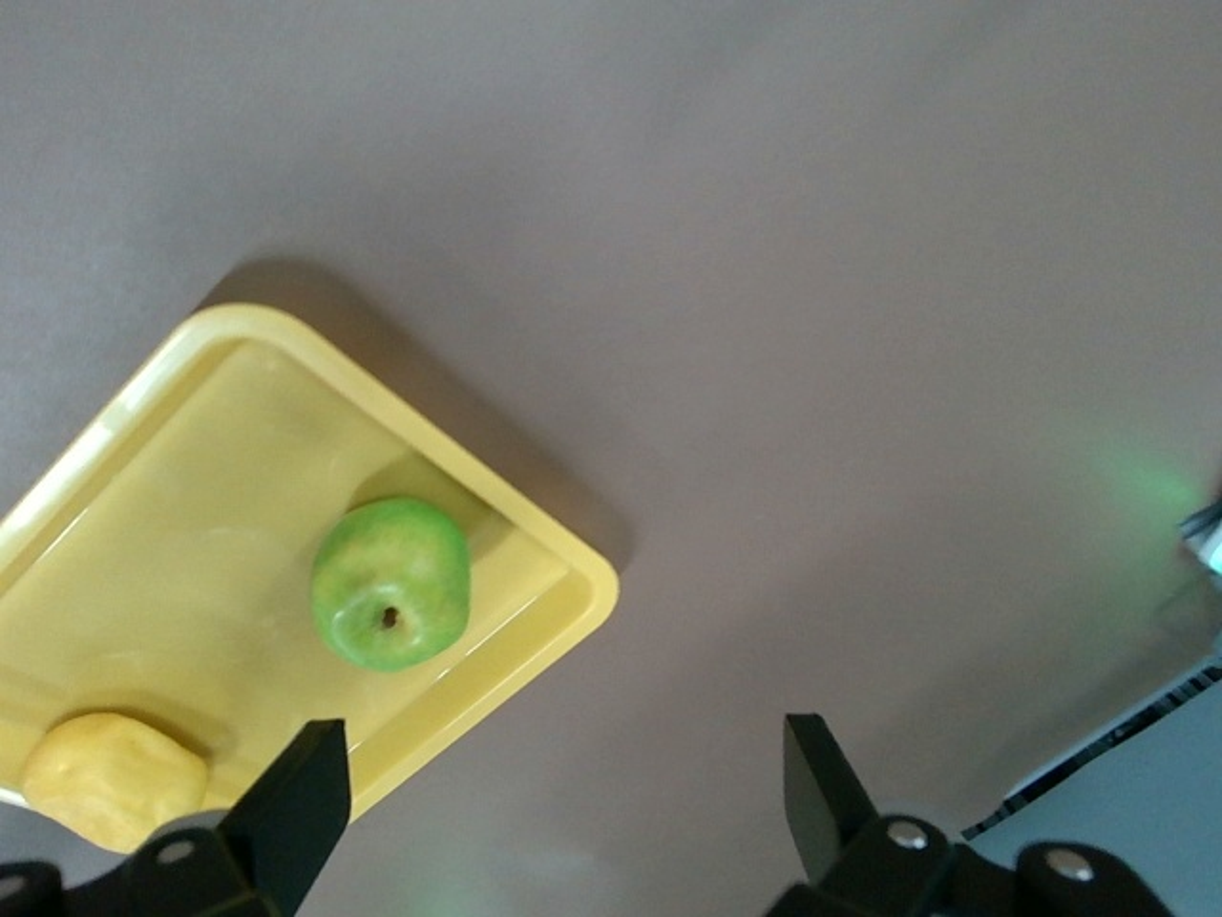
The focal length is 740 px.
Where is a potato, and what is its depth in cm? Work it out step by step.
Location: (104, 774)
Endpoints: (42, 740), (179, 817)
Apparent span = sqrt((179 - 42)**2 + (817 - 740)**2) = 157 px
Real span ~ 8.2 cm
Distance = focal length * real span / apparent span = 740 * 8.2 / 157 = 38.6 cm
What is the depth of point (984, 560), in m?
0.52
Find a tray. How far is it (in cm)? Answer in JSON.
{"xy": [159, 553], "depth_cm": 37.3}
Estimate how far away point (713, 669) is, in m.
0.52
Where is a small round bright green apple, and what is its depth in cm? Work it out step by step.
Location: (392, 564)
Endpoints: (391, 499), (391, 669)
Apparent span = 669 - 499 = 170 px
Real span ~ 8.2 cm
Distance = focal length * real span / apparent span = 740 * 8.2 / 170 = 35.7 cm
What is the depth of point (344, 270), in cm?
32.3
